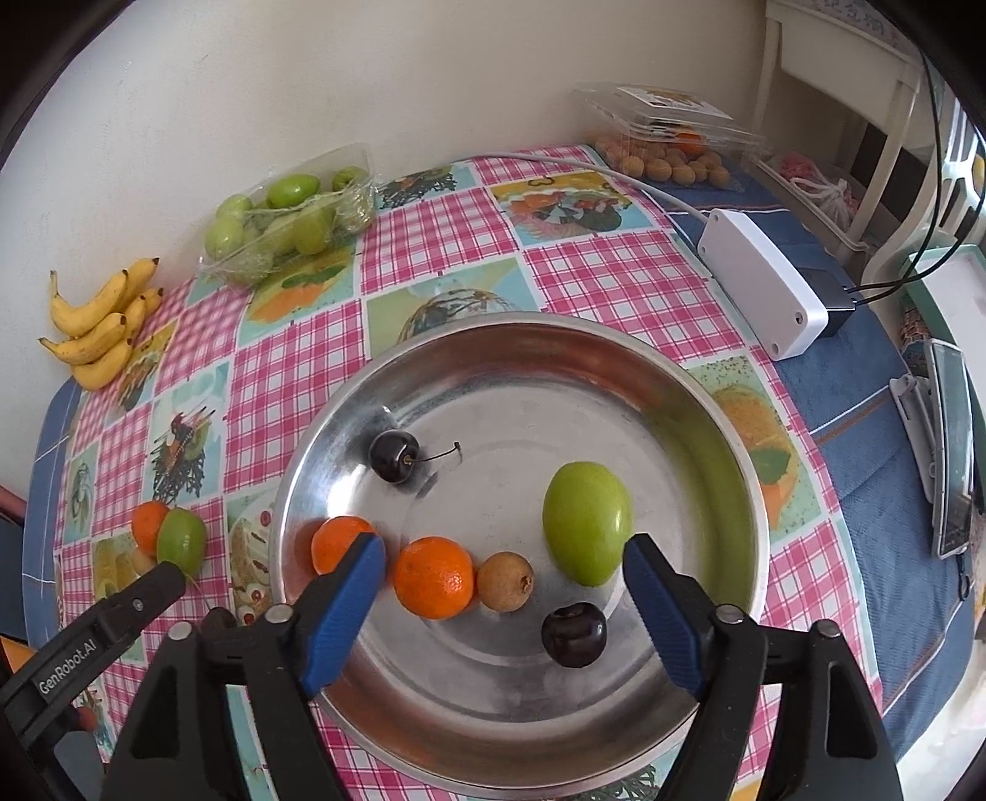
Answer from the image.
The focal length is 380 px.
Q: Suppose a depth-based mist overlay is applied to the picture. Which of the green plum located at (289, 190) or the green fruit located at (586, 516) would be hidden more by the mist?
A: the green plum
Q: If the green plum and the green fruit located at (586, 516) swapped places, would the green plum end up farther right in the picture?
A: yes
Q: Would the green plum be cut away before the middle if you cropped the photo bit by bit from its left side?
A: yes
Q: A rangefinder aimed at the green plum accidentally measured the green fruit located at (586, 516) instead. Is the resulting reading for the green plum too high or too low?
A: too low
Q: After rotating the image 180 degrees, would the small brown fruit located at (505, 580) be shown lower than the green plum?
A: no
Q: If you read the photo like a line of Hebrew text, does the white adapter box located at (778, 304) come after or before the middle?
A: before
